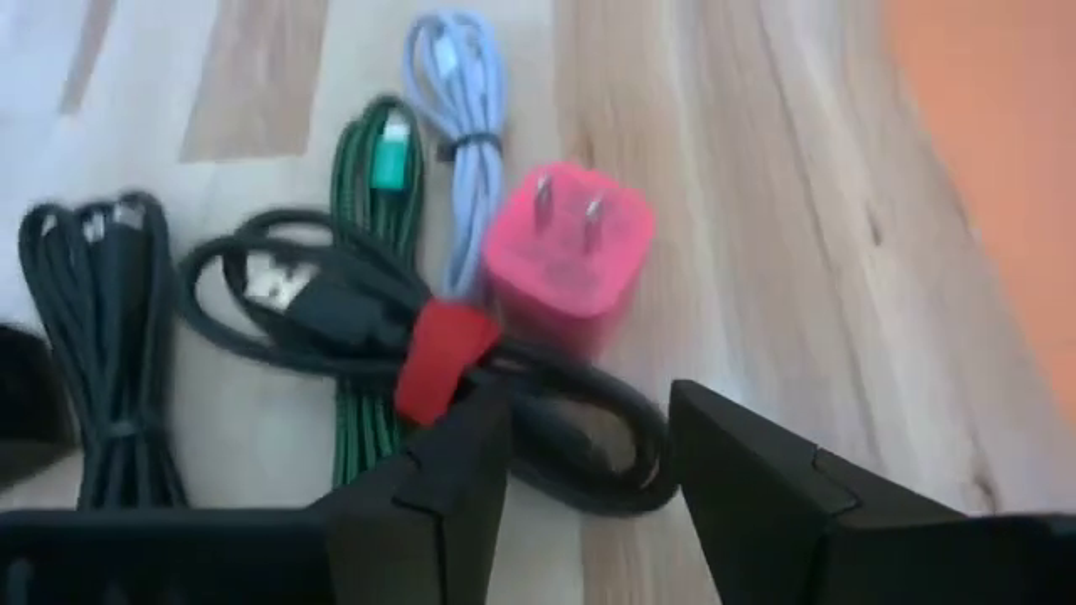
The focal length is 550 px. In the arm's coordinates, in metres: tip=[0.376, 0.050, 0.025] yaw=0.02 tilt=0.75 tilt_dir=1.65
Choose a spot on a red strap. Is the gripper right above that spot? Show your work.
Red strap: pixel (454, 336)
Going straight down, the gripper lands at: (591, 423)
Error right in the picture ≈ -0.032 m
Error up in the picture ≈ 0.018 m
Picture right, in the arm's axes = (cos(yaw), sin(yaw)) = (cos(0.02), sin(0.02)) = (1.000, 0.020)
Picture up, in the arm's axes = (-sin(yaw), cos(yaw)) = (-0.020, 1.000)
Move = error right * picture right + error up * picture up = -0.032 * (1.000, 0.020) + 0.018 * (-0.020, 1.000) = (-0.032, 0.017) m
New position = tip + move = (0.376, 0.050) + (-0.032, 0.017) = (0.344, 0.067) m
Length of the move = sqrt((-0.032)^2 + 0.017^2) = 0.036 m
Lined up (within 0.02 m)? 0.036 >= 0.02, so no
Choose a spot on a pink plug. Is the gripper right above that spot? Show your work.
Pink plug: pixel (569, 236)
Going straight down, the gripper lands at: (591, 423)
Error right in the picture ≈ -0.004 m
Error up in the picture ≈ 0.039 m
Picture right, in the arm's axes = (cos(yaw), sin(yaw)) = (cos(0.02), sin(0.02)) = (1.000, 0.020)
Picture up, in the arm's axes = (-sin(yaw), cos(yaw)) = (-0.020, 1.000)
Move = error right * picture right + error up * picture up = -0.004 * (1.000, 0.020) + 0.039 * (-0.020, 1.000) = (-0.005, 0.039) m
New position = tip + move = (0.376, 0.050) + (-0.005, 0.039) = (0.371, 0.089) m
Length of the move = sqrt((-0.005)^2 + 0.039^2) = 0.039 m
Lined up (within 0.02 m)? 0.039 >= 0.02, so no
